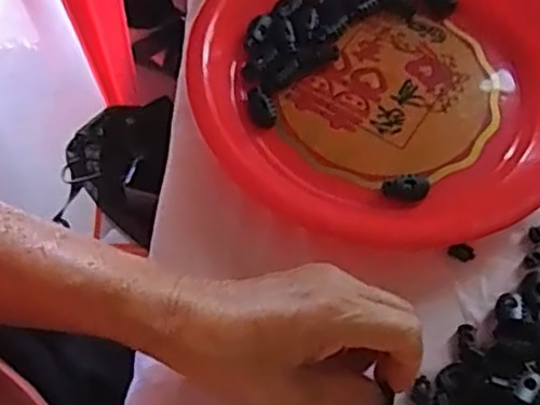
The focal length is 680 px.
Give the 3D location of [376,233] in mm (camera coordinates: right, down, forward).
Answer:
(64, 20, 416)

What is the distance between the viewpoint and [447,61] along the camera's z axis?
0.493 metres

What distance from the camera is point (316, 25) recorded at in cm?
49.8

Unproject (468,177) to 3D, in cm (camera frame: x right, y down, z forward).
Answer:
(12.7, -1.4, 44.5)

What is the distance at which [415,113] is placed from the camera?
0.468 metres

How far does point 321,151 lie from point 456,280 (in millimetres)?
120

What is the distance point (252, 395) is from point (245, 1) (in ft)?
0.947

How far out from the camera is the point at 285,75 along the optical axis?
0.482 m

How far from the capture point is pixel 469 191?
1.428ft

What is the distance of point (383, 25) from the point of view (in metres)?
0.505

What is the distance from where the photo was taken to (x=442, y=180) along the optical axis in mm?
446

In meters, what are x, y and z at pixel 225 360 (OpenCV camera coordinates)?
(-0.022, 0.078, 0.329)

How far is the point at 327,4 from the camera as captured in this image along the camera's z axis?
1.661ft

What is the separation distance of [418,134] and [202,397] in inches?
8.72

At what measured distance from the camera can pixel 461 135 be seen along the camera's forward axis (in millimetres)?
461
